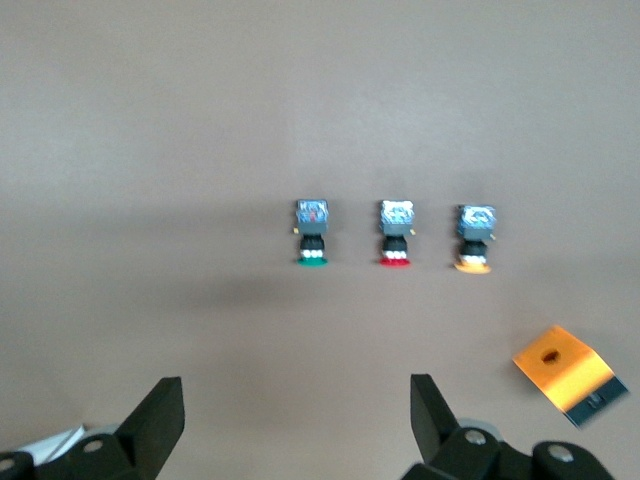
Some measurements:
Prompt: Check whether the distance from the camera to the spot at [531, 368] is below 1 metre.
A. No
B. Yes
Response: B.

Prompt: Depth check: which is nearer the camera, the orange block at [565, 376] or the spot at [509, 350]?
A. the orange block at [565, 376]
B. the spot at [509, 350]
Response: A.

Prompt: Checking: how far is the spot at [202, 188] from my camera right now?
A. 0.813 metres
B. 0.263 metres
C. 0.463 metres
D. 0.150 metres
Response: C.

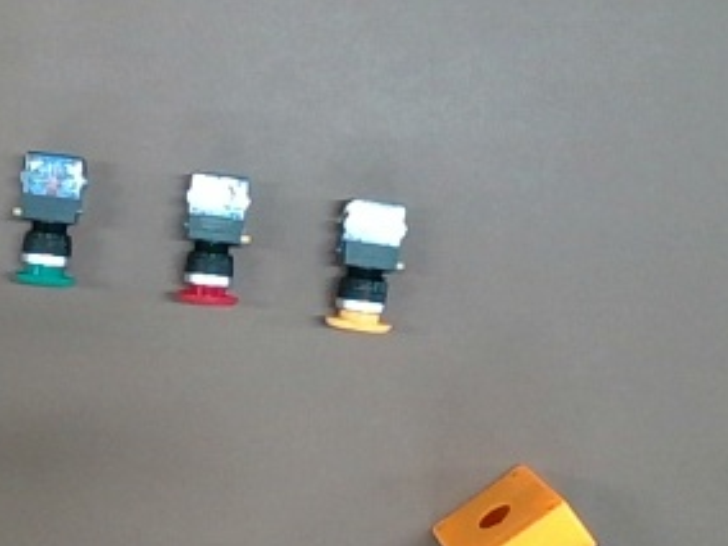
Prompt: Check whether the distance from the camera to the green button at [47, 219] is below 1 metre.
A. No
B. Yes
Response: B.

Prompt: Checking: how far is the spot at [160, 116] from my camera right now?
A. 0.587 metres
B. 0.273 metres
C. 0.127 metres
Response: A.

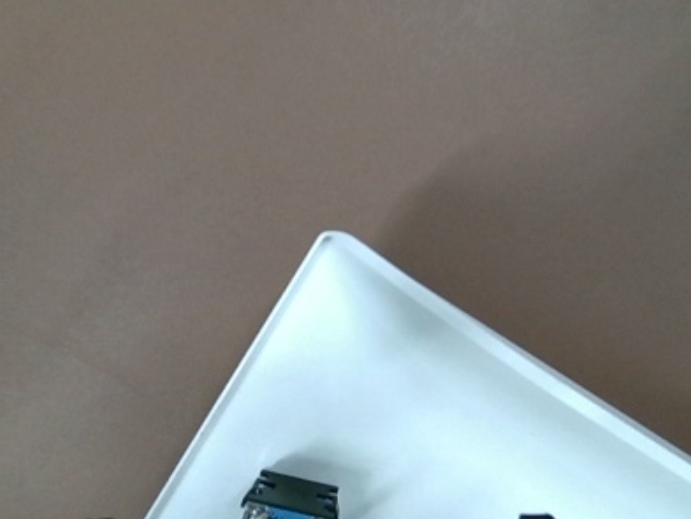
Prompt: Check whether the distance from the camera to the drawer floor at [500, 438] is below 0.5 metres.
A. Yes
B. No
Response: A.

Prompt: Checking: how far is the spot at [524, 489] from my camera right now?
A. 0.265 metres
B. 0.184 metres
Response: A.

